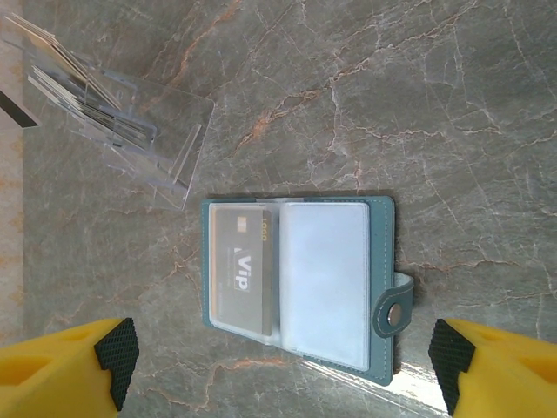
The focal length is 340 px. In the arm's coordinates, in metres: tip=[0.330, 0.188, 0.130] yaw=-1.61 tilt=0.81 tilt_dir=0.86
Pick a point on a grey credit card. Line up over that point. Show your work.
Grey credit card: at (240, 252)
Going straight down, the gripper lands at: (416, 274)
Offset right in the image ≈ -0.119 m
Offset up in the image ≈ 0.004 m
Image right, in the arm's axes = (cos(yaw), sin(yaw)) = (cos(-1.61), sin(-1.61)) = (-0.039, -0.999)
Image up, in the arm's axes = (-sin(yaw), cos(yaw)) = (0.999, -0.039)
Move = offset right · image right + offset up · image up = -0.119 · (-0.039, -0.999) + 0.004 · (0.999, -0.039) = (0.009, 0.119) m
Target = tip + move = (0.330, 0.188) + (0.009, 0.119) = (0.339, 0.307) m
Distance to move = √(0.009² + 0.119²) = 0.119 m
Lined up before the move (within 0.02 m)? 0.119 ≥ 0.02, so no
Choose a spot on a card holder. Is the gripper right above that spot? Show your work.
Card holder: at (333, 306)
Going straight down, the gripper lands at: (416, 274)
Offset right in the image ≈ -0.045 m
Offset up in the image ≈ -0.023 m
Image right, in the arm's axes = (cos(yaw), sin(yaw)) = (cos(-1.61), sin(-1.61)) = (-0.039, -0.999)
Image up, in the arm's axes = (-sin(yaw), cos(yaw)) = (0.999, -0.039)
Move = offset right · image right + offset up · image up = -0.045 · (-0.039, -0.999) + (-0.023) · (0.999, -0.039) = (-0.021, 0.046) m
Target = tip + move = (0.330, 0.188) + (-0.021, 0.046) = (0.309, 0.234) m
Distance to move = √((-0.021)² + 0.046²) = 0.051 m
Lined up (within 0.02 m)? 0.051 ≥ 0.02, so no
